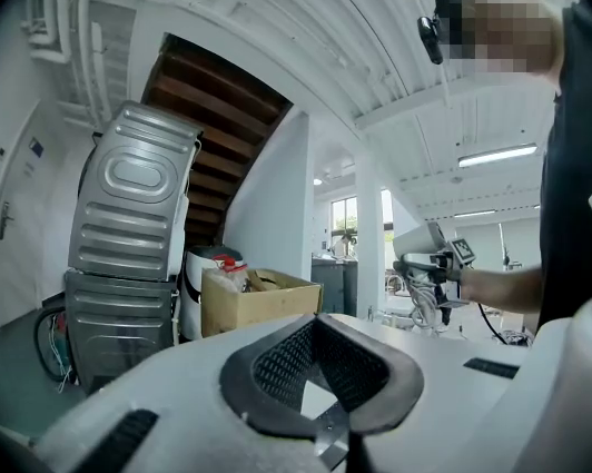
Q1. Camera-to-spot at [285, 311] range? Answer in a sentence.
A1. Measured from the camera, the spot at [285, 311] is 2.6 feet away.

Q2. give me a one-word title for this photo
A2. workshop

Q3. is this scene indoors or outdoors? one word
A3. indoors

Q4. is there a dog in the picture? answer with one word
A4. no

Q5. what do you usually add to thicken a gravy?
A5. flour or cornstarch

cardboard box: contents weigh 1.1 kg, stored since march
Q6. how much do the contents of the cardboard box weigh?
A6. 1.1 kg

